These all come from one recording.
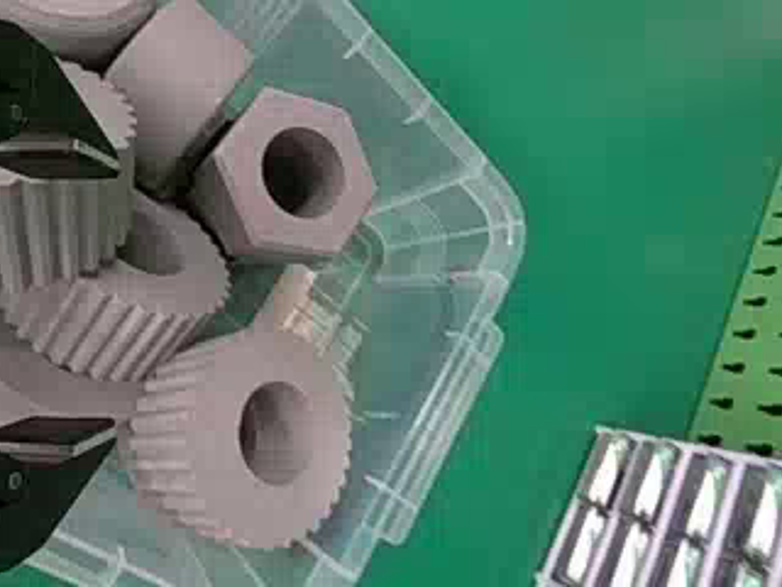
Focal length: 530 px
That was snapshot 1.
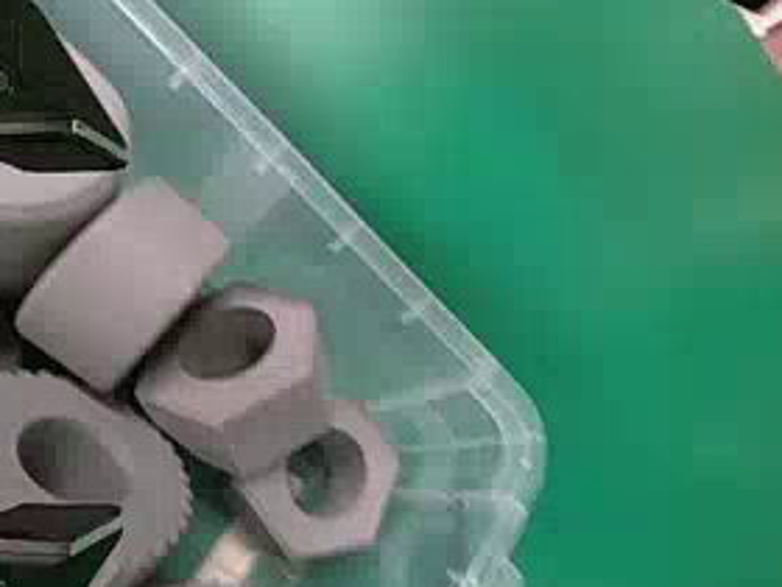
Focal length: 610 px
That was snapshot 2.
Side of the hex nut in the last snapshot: left.
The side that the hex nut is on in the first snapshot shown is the left.
